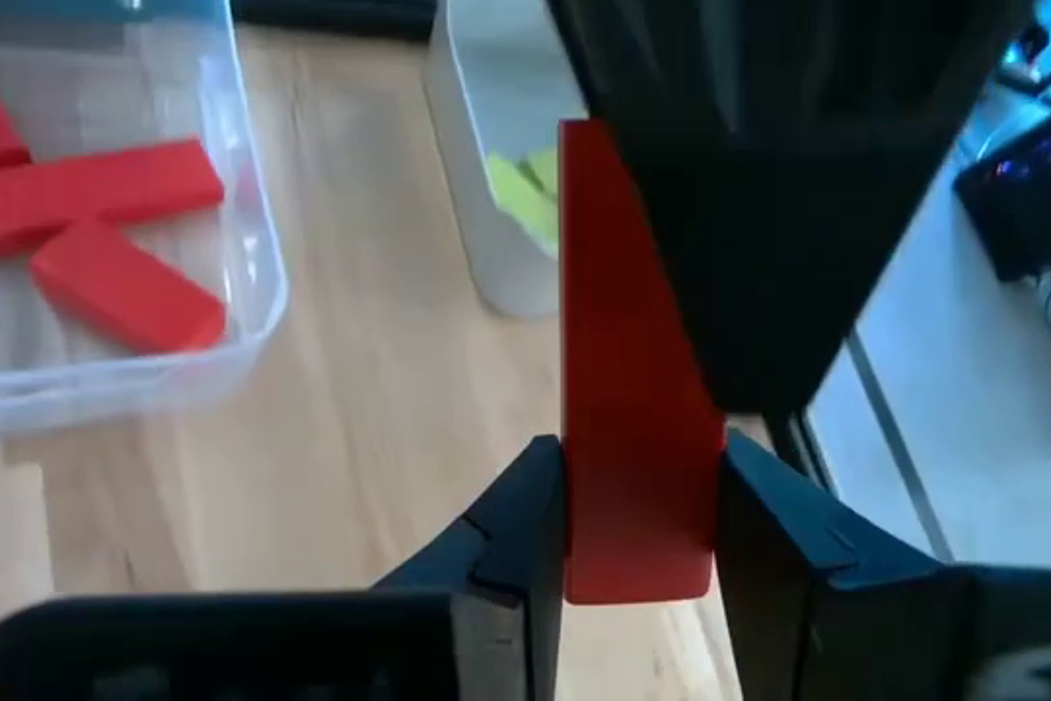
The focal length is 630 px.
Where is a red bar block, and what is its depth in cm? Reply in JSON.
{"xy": [102, 279], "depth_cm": 24.0}
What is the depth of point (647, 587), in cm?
9.7
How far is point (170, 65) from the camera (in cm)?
30.9
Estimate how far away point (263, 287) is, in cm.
29.4
